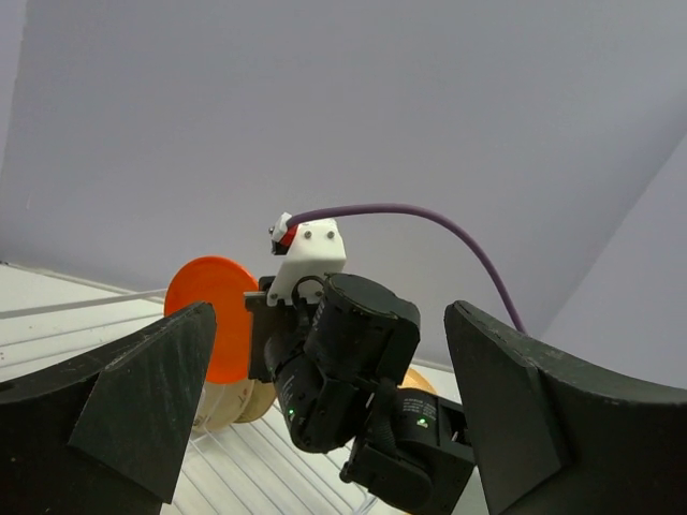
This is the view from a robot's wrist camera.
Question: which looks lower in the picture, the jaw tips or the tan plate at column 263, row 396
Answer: In the picture, the tan plate at column 263, row 396 appears lower than the jaw tips.

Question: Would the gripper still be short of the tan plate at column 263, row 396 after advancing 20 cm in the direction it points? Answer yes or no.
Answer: No

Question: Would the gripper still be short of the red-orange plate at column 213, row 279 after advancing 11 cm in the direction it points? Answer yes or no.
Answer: Yes

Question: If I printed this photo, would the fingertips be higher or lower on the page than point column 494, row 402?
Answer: In the photo, the fingertips appear higher than point column 494, row 402.

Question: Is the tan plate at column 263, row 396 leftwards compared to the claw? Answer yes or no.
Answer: Yes

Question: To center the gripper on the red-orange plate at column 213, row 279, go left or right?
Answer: Pretty sure it's left.

